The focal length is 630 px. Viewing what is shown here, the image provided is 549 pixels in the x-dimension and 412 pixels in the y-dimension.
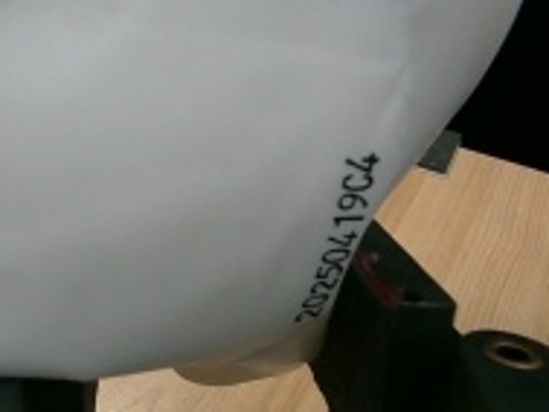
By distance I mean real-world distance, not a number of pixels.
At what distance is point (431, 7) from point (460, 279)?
0.225 metres

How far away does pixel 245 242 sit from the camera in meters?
0.066

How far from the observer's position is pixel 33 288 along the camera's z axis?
0.059m

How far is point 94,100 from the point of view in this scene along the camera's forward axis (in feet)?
0.190

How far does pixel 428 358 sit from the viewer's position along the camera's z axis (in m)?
0.077

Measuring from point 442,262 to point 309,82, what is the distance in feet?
0.768

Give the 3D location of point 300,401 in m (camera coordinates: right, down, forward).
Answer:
(0.008, 0.065, 0.214)

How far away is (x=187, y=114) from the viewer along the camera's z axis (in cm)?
6.1

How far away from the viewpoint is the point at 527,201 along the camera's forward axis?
335 mm

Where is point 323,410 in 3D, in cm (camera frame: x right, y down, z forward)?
(1.5, 6.7, 21.3)

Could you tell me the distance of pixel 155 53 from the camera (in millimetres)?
59

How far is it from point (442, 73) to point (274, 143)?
0.020m

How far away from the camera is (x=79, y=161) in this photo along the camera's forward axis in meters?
0.058

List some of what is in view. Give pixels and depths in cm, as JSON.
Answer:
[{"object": "pouch", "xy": [33, 158], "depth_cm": 5.7}]

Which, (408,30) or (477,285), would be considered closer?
(408,30)

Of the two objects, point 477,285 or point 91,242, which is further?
point 477,285

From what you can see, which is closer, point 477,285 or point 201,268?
point 201,268

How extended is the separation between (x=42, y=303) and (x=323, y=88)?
35 millimetres
